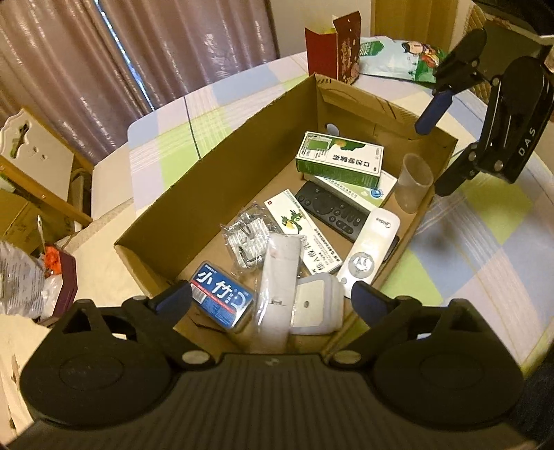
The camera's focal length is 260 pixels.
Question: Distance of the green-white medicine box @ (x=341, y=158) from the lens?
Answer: 328 mm

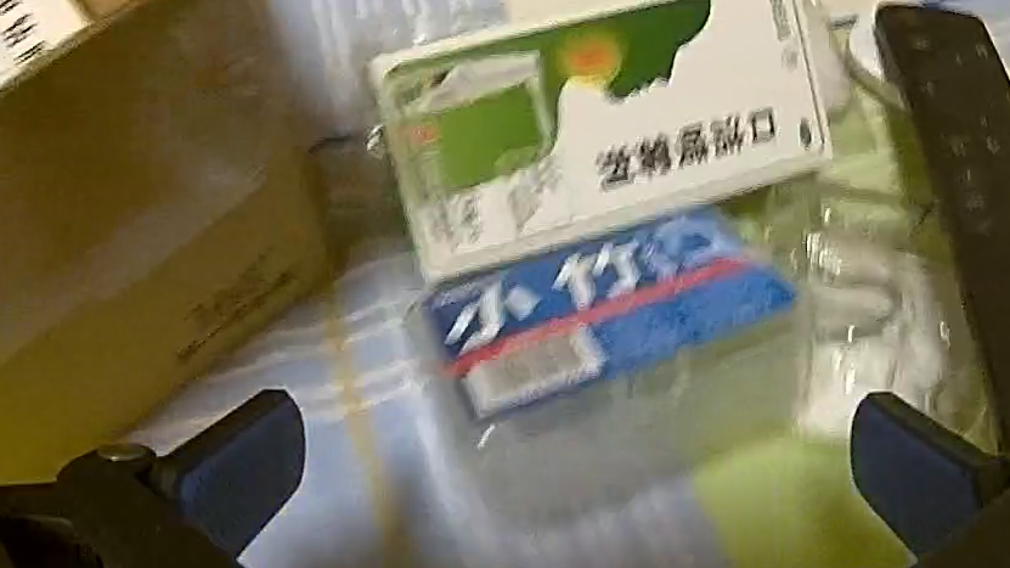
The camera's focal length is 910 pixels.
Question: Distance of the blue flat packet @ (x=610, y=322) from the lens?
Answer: 194 mm

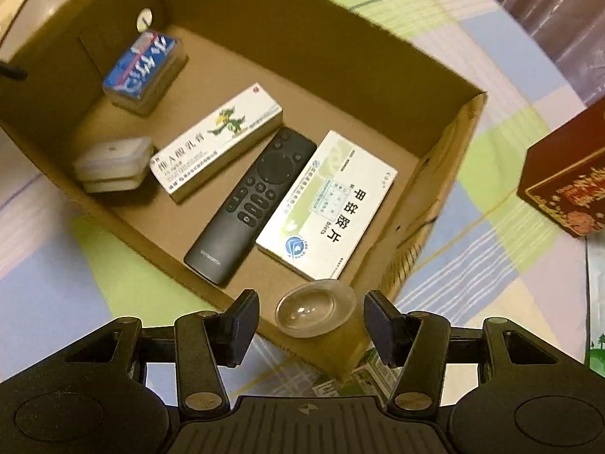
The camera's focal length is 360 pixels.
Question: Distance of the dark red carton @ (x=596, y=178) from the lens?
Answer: 247 mm

